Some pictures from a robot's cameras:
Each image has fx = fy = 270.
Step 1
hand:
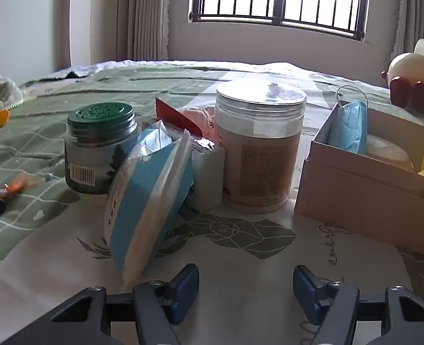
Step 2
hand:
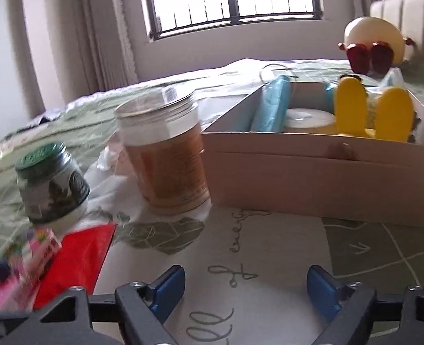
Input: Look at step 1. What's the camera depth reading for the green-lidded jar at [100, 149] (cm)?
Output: ~22.6 cm.
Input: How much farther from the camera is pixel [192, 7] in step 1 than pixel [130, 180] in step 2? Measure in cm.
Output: 163.0 cm.
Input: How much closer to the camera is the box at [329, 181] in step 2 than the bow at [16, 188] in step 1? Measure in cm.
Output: 7.4 cm.
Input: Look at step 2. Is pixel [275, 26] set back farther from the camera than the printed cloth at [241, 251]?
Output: Yes.
